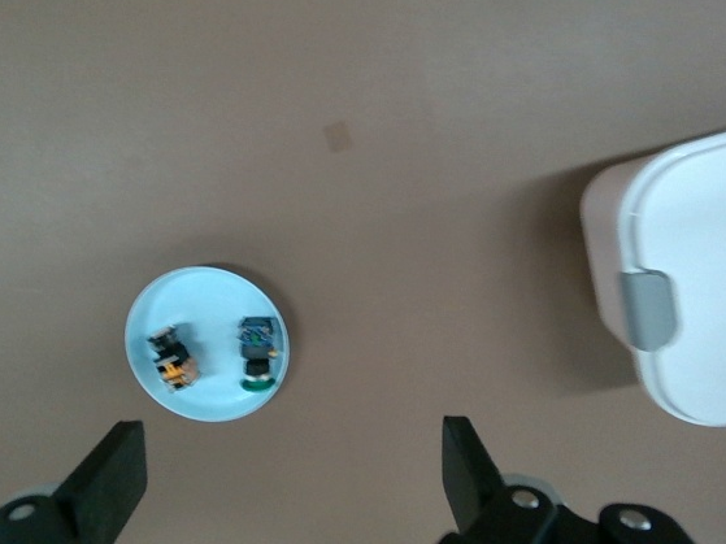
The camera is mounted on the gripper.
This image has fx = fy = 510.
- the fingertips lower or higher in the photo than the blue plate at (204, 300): Lower.
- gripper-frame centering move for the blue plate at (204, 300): 13.1 centimetres left, then 4.4 centimetres down.
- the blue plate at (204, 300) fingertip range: 42.7 centimetres.
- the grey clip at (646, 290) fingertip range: 34.4 centimetres.
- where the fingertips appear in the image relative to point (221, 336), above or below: Below.
